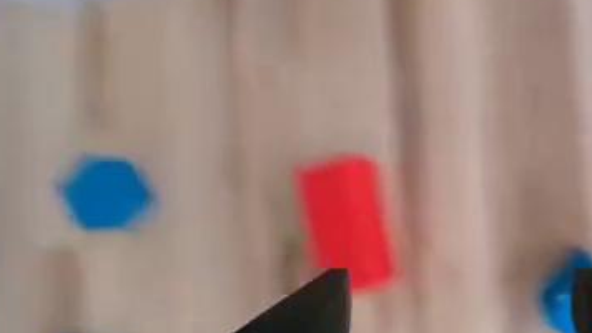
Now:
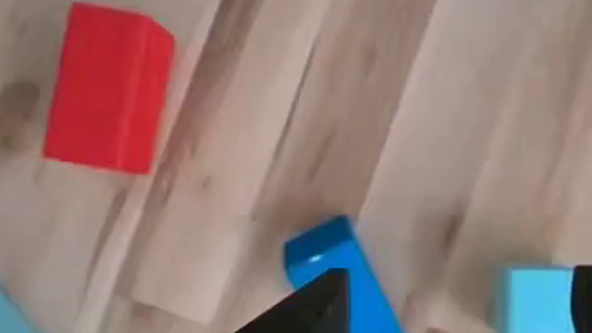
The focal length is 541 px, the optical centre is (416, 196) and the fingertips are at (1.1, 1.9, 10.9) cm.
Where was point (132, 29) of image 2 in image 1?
[339, 170]
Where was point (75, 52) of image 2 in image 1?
[311, 206]
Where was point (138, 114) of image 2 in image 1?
[372, 236]
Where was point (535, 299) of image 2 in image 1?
out of view
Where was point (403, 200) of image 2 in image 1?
out of view
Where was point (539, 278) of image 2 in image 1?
out of view
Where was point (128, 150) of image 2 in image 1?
[377, 270]
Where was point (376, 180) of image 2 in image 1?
out of view
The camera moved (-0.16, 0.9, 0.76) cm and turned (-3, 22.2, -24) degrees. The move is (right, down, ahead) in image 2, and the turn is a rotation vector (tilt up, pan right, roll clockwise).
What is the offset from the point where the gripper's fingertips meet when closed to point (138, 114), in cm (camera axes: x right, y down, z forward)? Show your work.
Same point in image 1: (372, 236)
Lens distortion: small
Without the rotation = (372, 236) rotated by (3, -22.2, 24) degrees = (141, 140)
Shift in y = 140 − 114 = 26 px
Pixels from centre = 140 − 196 = -56 px
Depth = (focal length × move down − pixels from centre × move ahead) ÷ shift = (541 × 0.9 − (-56) × 0.76) ÷ 26 = (486.9 − (-42.56)) ÷ 26 = 529.46 ÷ 26 = 20.4 cm
Right of the camera = (x − centre x) × depth ÷ focal length = (138 − 416) × 20.4 ÷ 541 = -10.5 cm
Down from the camera = (y − centre y) × depth ÷ focal length = (114 − 196) × 20.4 ÷ 541 = -3.1 cm
From the fingertips = (right, down, depth) − fingertips = (-10.5, -3.1, 20.4) − (1.1, 1.9, 10.9) = (-11.6, -5.0, 9.5) cm
Between the fingers? no
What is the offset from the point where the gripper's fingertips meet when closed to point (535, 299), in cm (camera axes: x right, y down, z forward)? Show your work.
Same point in image 1: out of view, so can't triangulate
Depth by eye ≈ 21.0 cm
Right of the camera = (x − centre x) × depth ÷ focal length = (535 − 416) × 21.0 ÷ 541 = 4.6 cm
Down from the camera = (y − centre y) × depth ÷ focal length = (299 − 196) × 21.0 ÷ 541 = 4.0 cm
From the fingertips = (right, down, depth) − fingertips = (4.6, 4.0, 21.0) − (1.1, 1.9, 10.9) = (3.5, 2.1, 10.1) cm
Between the fingers? no
